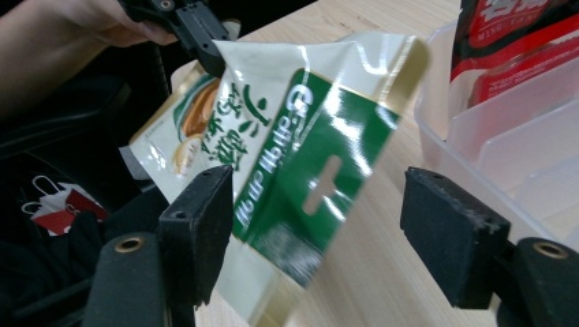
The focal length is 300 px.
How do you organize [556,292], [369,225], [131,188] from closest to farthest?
[556,292] < [369,225] < [131,188]

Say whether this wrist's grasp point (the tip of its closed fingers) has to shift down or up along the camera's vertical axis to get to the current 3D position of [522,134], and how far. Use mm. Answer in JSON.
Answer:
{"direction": "up", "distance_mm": 22}

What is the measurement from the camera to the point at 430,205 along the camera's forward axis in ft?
0.279

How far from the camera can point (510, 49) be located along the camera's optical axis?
0.156 meters

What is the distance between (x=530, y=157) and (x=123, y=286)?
7.88 inches

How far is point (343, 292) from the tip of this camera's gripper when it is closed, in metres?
0.106

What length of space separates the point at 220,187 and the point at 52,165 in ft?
1.321

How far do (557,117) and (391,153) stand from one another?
0.107 meters

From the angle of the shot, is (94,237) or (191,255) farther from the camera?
(94,237)

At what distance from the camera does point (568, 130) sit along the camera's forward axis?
158 mm

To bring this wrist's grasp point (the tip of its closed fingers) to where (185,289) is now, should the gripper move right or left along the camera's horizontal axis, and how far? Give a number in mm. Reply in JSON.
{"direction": "left", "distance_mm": 33}

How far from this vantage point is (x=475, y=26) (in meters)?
0.142

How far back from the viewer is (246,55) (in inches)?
6.27

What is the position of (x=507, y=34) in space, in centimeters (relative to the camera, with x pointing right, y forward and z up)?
(11.1, 15.0, 6.6)

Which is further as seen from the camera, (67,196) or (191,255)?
(67,196)

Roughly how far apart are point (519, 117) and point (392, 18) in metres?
0.258

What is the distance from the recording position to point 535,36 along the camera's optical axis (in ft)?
0.510

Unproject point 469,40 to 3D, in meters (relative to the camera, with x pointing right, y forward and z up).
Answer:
(0.090, 0.147, 0.062)

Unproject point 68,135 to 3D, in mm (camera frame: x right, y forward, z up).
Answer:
(-253, 339, 32)

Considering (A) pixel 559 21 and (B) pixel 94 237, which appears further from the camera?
(B) pixel 94 237

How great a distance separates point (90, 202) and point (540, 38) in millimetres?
1275

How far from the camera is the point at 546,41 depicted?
15.9 cm

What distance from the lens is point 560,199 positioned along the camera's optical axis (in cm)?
16.1

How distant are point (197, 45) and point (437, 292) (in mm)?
199

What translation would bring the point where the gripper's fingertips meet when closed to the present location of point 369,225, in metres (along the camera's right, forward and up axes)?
(0.047, 0.096, -0.037)

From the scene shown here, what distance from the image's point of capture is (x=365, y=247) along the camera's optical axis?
199 mm

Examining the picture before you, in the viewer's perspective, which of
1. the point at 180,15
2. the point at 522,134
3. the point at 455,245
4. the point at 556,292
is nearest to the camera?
the point at 556,292
